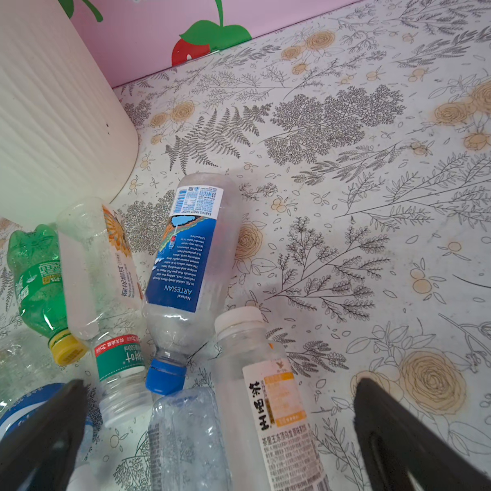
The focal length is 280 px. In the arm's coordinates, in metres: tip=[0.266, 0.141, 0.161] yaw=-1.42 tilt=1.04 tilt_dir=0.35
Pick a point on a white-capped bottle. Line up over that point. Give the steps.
White-capped bottle: at (267, 433)
Spot straight below the gripper: (267, 404)
Offset right in the image ~ -0.002 m
Offset up in the image ~ -0.015 m
Image right, in the arm's axes = (cos(yaw), sin(yaw)) = (cos(-1.42), sin(-1.42)) = (0.150, -0.989)
Image up, in the arm's axes = (-sin(yaw), cos(yaw)) = (0.989, 0.150)
Move = offset right * image right + offset up * image up = -0.002 * (0.150, -0.989) + (-0.015) * (0.989, 0.150) = (-0.015, 0.000) m
Target = tip + move = (0.266, 0.141) + (-0.015, 0.000) = (0.251, 0.141) m
Distance to move = sqrt((-0.015)**2 + 0.000**2) = 0.015 m
Lined up before the move (within 0.02 m)? 0.015 < 0.02, so yes
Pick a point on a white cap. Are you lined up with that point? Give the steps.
White cap: at (232, 318)
Spot straight below the gripper: (267, 404)
Offset right in the image ~ -0.023 m
Offset up in the image ~ 0.054 m
Image right, in the arm's axes = (cos(yaw), sin(yaw)) = (cos(-1.42), sin(-1.42)) = (0.150, -0.989)
Image up, in the arm's axes = (-sin(yaw), cos(yaw)) = (0.989, 0.150)
Move = offset right * image right + offset up * image up = -0.023 * (0.150, -0.989) + 0.054 * (0.989, 0.150) = (0.050, 0.031) m
Target = tip + move = (0.266, 0.141) + (0.050, 0.031) = (0.316, 0.172) m
Distance to move = sqrt(0.050**2 + 0.031**2) = 0.059 m
Lined up (within 0.02 m)? 0.059 >= 0.02, so no
